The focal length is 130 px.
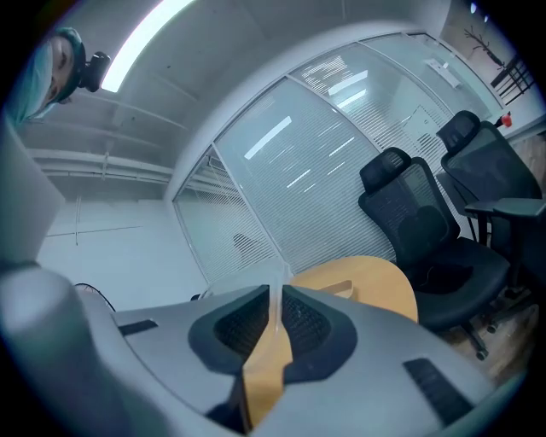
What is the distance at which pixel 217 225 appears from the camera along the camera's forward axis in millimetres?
1351

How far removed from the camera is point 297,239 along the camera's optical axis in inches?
40.46

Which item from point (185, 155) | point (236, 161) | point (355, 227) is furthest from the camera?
point (185, 155)

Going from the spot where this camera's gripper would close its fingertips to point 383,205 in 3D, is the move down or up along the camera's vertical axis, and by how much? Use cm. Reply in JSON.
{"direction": "up", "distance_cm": 14.5}

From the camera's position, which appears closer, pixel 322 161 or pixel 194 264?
pixel 322 161

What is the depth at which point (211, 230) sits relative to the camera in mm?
1395

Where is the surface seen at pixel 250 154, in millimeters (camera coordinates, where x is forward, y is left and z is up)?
(1148, 231, 619)

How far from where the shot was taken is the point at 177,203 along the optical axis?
1683 mm

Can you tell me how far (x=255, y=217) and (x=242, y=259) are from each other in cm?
45.4

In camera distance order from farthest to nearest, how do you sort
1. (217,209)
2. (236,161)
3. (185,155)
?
(185,155) > (217,209) > (236,161)

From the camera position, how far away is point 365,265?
0.503 metres

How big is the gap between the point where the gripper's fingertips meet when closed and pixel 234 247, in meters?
1.255

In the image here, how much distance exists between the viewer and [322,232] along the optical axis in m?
0.950

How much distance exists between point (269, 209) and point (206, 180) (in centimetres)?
90.6

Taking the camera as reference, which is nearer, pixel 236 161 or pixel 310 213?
pixel 310 213

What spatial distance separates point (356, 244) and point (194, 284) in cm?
181.8

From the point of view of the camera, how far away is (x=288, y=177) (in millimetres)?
1025

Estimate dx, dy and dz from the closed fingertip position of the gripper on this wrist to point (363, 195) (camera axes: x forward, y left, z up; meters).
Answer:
(0.665, -0.618, 0.221)

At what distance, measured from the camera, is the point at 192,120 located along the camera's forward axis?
147.0 centimetres

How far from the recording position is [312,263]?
986 millimetres

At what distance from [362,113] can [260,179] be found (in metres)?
1.042

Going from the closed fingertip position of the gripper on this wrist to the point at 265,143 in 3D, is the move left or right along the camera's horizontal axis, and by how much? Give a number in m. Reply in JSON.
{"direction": "left", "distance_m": 0.074}

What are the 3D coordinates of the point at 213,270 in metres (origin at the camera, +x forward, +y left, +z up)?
(1.426, 0.741, -0.628)

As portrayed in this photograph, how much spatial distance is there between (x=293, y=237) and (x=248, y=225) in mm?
435

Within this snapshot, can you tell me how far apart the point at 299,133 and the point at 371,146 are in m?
0.590

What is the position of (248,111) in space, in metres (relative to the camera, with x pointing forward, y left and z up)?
(1.136, 0.278, 1.166)

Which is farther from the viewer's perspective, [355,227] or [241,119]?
[241,119]
